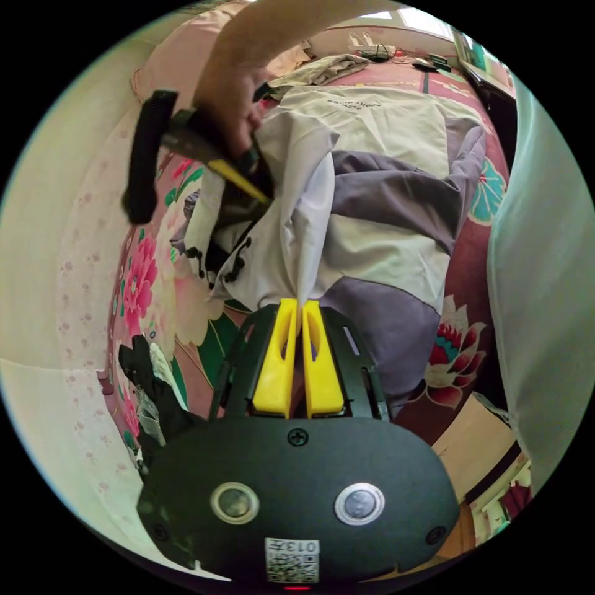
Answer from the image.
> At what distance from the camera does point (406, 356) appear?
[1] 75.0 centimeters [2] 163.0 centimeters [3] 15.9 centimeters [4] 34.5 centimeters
[3]
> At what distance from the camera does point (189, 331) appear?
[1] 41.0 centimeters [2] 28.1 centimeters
[1]
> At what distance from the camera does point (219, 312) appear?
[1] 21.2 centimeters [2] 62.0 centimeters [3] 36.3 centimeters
[3]
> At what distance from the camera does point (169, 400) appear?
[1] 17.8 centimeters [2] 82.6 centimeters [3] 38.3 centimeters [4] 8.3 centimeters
[3]
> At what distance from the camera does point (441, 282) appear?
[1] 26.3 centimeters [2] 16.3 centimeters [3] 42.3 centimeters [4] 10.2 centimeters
[2]
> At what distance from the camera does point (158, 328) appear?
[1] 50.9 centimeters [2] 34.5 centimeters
[1]
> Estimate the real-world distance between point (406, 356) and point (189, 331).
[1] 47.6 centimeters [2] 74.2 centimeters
[1]
